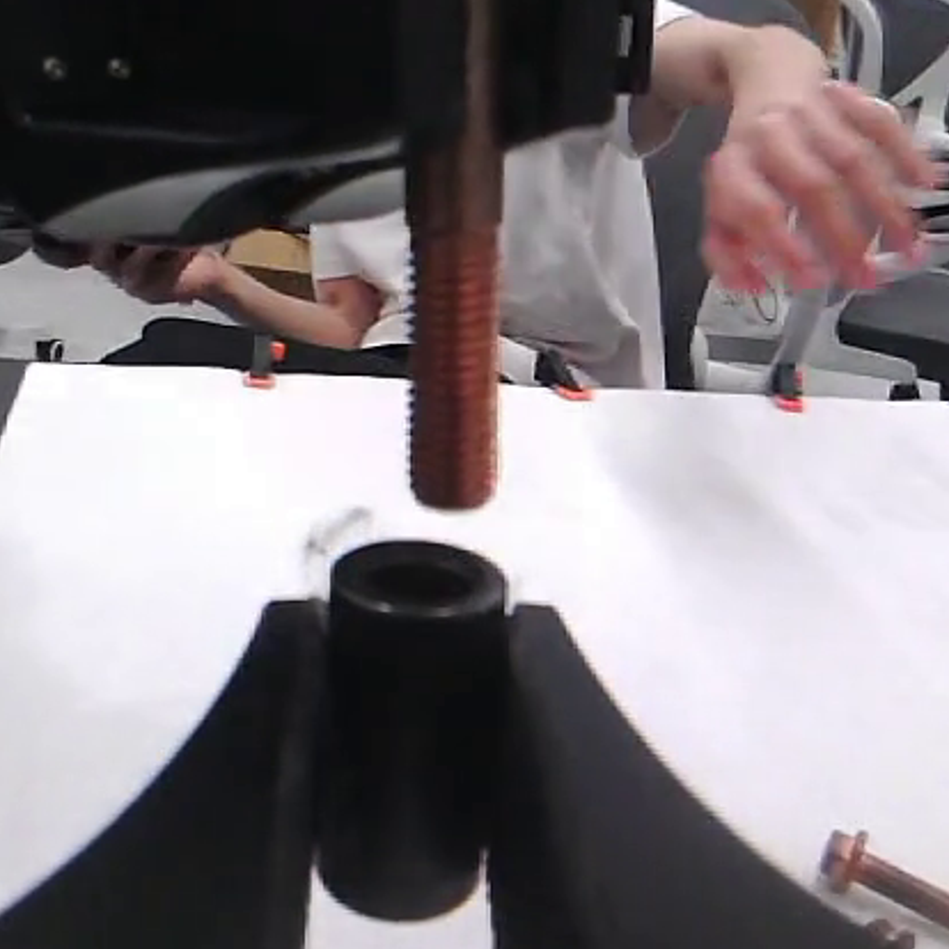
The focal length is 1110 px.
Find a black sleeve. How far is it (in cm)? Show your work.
Pixel: (413, 677)
Edges: (398, 922), (426, 543)
Span in the image = √((426 - 398)² + (922 - 543)²) = 380 px
True span ≈ 3.8 cm
Distance = focal length × true span / span in the image = 1110 × 3.8 / 380 = 11.1 cm
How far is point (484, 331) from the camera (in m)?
0.10
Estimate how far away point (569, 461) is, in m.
0.59
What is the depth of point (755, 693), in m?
0.43
